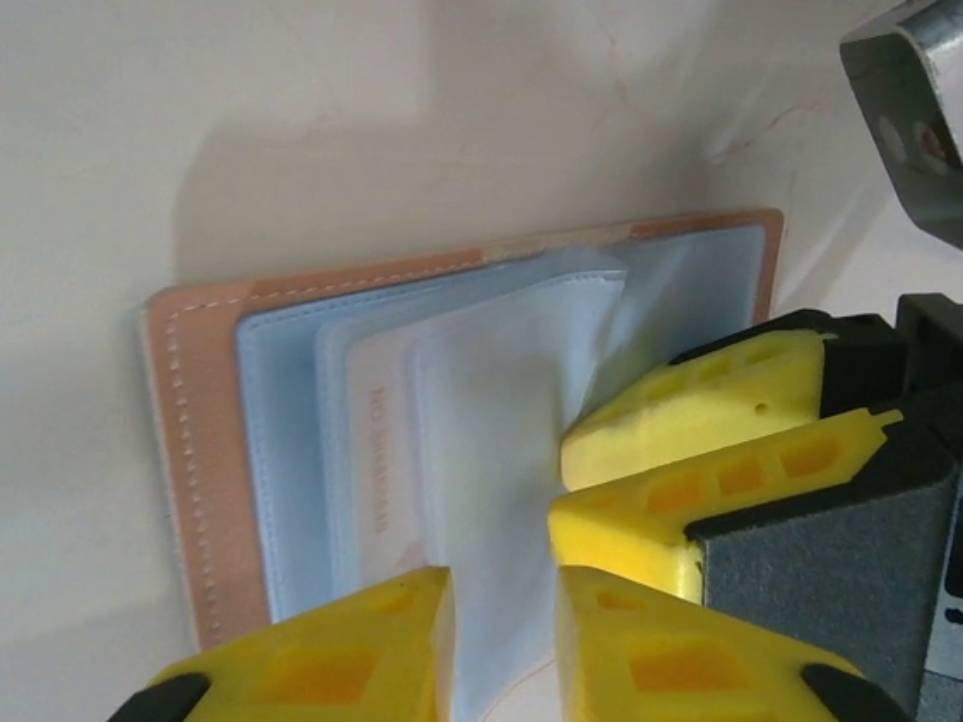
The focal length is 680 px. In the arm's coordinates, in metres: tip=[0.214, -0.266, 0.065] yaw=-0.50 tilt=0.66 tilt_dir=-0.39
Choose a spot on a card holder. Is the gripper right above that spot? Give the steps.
Card holder: at (204, 437)
Where the gripper would land: (366, 473)
Offset right in the picture ≈ -0.026 m
Offset up in the picture ≈ 0.016 m
Picture right, in the arm's axes = (cos(yaw), sin(yaw)) = (cos(-0.50), sin(-0.50)) = (0.878, -0.479)
Picture up, in the arm's axes = (-sin(yaw), cos(yaw)) = (0.479, 0.878)
Move = offset right × picture right + offset up × picture up = -0.026 × (0.878, -0.479) + 0.016 × (0.479, 0.878) = (-0.015, 0.027) m
Target = tip + move = (0.214, -0.266) + (-0.015, 0.027) = (0.199, -0.239) m
Distance to move = √((-0.015)² + 0.027²) = 0.031 m
Lined up (within 0.02 m)? 0.031 ≥ 0.02, so no
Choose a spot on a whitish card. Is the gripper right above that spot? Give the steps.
Whitish card: at (382, 462)
Where the gripper would land: (366, 473)
Offset right in the picture ≈ 0.003 m
Offset up in the picture ≈ 0.001 m
Picture right, in the arm's axes = (cos(yaw), sin(yaw)) = (cos(-0.50), sin(-0.50)) = (0.878, -0.479)
Picture up, in the arm's axes = (-sin(yaw), cos(yaw)) = (0.479, 0.878)
Move = offset right × picture right + offset up × picture up = 0.003 × (0.878, -0.479) + 0.001 × (0.479, 0.878) = (0.003, -0.001) m
Target = tip + move = (0.214, -0.266) + (0.003, -0.001) = (0.217, -0.267) m
Distance to move = √(0.003² + (-0.001)²) = 0.003 m
Lined up (within 0.02 m)? 0.003 < 0.02, so yes
